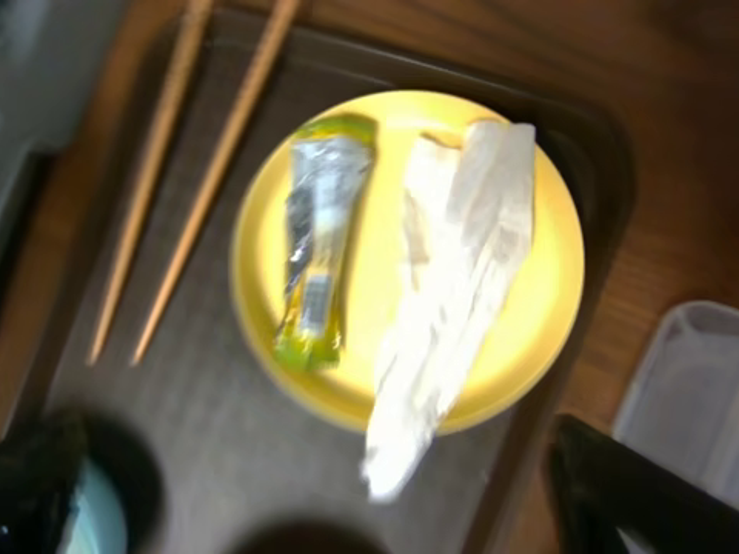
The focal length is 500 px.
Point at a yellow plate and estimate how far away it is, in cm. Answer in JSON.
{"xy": [410, 113], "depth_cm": 27.8}
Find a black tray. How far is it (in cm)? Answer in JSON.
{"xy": [259, 462], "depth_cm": 29.9}
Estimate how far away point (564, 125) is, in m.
0.28
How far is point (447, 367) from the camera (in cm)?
25.6
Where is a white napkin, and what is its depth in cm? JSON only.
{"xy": [468, 190], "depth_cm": 26.5}
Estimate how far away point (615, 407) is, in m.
0.26
